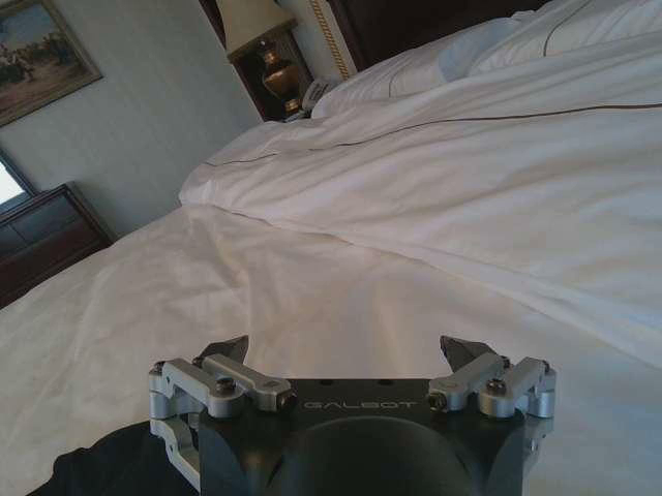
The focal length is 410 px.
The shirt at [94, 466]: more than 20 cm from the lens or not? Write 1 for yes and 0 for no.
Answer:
1
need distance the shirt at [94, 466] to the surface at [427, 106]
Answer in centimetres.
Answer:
60.7
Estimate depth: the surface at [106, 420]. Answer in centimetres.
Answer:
45.9
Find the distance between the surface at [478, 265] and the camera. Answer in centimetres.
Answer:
32.5
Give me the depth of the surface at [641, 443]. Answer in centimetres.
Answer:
20.4
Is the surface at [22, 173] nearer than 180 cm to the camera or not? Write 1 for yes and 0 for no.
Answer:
0
